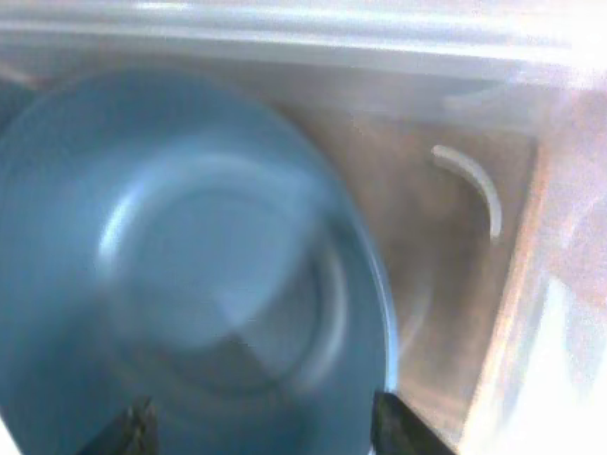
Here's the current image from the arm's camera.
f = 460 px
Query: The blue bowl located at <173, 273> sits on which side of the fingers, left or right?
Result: left
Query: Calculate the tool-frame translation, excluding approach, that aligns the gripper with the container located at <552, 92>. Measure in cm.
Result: right by 10.0 cm, then up by 5.7 cm
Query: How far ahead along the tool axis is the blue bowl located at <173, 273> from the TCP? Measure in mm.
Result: 117 mm
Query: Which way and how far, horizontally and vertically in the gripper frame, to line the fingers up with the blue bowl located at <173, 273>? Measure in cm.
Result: left by 3.7 cm, then down by 2.7 cm
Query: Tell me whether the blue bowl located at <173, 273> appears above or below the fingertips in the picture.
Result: above
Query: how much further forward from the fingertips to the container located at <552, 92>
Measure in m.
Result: 0.089 m
